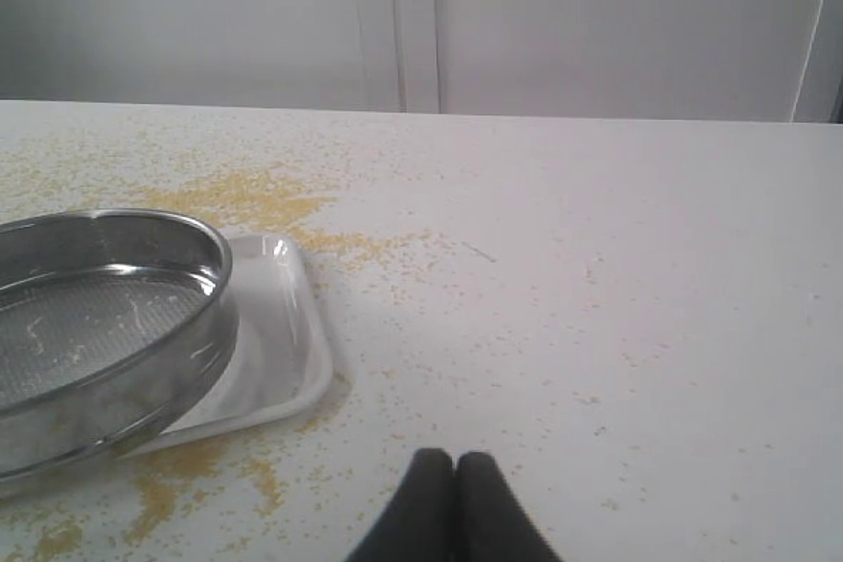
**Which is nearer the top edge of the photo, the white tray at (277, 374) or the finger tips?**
the white tray at (277, 374)

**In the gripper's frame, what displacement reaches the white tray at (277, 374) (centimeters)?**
9.5 left / 9.7 down / 25.6 forward

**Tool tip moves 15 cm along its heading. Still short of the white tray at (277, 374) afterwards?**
yes

